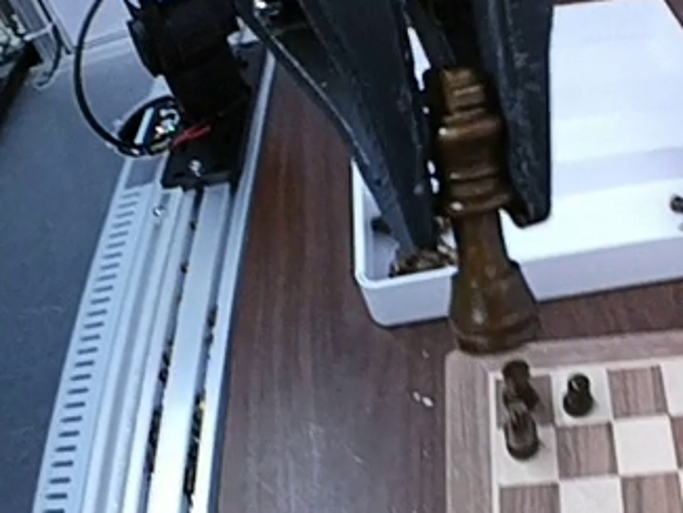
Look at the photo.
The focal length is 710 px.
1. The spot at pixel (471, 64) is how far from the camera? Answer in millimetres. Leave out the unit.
123
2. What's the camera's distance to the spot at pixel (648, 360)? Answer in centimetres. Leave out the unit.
34.9
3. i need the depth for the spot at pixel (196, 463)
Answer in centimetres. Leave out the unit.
41.0
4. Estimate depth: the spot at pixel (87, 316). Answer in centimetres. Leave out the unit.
50.8
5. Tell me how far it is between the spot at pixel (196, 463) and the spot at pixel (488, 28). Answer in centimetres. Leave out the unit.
35.5
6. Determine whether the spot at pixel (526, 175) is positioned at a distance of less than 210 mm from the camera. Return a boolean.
true
